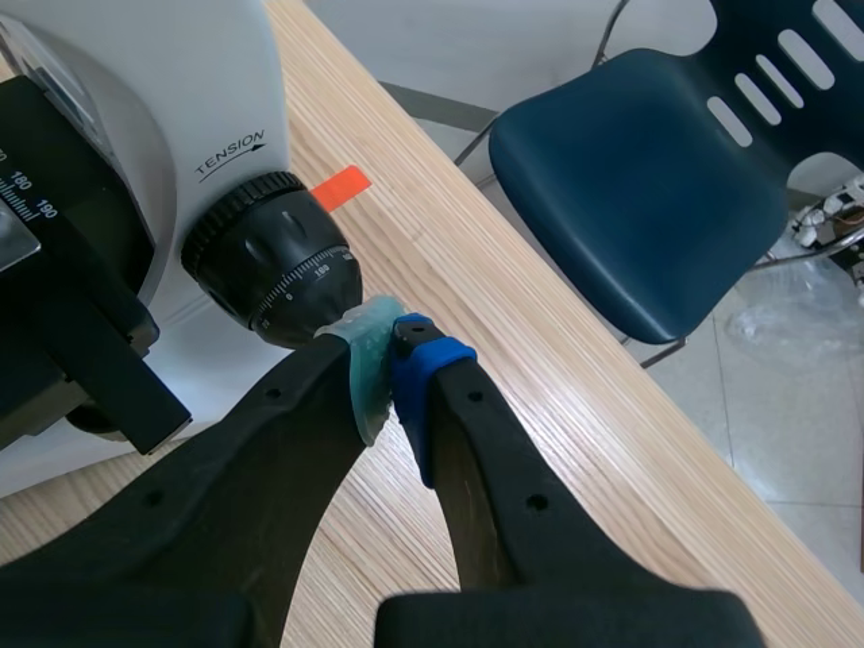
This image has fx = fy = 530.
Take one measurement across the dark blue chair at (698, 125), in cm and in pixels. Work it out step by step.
True size: about 40.5 cm
Edges: (660, 52), (766, 252)
Apparent size = sqrt((766 - 660)^2 + (252 - 52)^2) = 226 px
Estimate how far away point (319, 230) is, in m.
0.188
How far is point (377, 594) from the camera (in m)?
0.291
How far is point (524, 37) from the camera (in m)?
1.049
